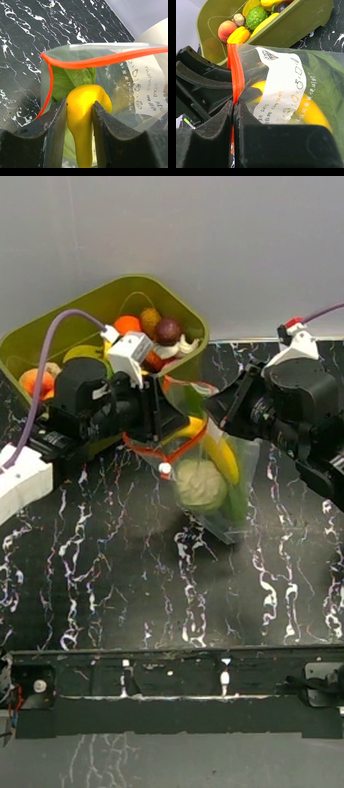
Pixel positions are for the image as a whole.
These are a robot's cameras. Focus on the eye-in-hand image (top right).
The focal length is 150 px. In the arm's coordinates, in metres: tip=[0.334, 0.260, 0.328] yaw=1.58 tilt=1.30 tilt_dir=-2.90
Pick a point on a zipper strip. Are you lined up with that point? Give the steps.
Zipper strip: pixel (235, 73)
Where the gripper would land if it went straight down: (317, 123)
Error right in the image ≈ 0.004 m
Error up in the image ≈ 0.029 m
Image right, in the arm's axes = (cos(yaw), sin(yaw)) = (cos(1.58), sin(1.58)) = (-0.009, 1.000)
Image up, in the arm's axes = (-sin(yaw), cos(yaw)) = (-1.000, -0.009)
Move = error right × image right + error up × image up = 0.004 × (-0.009, 1.000) + 0.029 × (-1.000, -0.009) = (-0.029, 0.004) m
New position = tip + move = (0.334, 0.260) + (-0.029, 0.004) = (0.305, 0.264) m
Length of the move = √((-0.029)² + 0.004²) = 0.029 m
Lined up (within 0.02 m)? 0.029 ≥ 0.02, so no
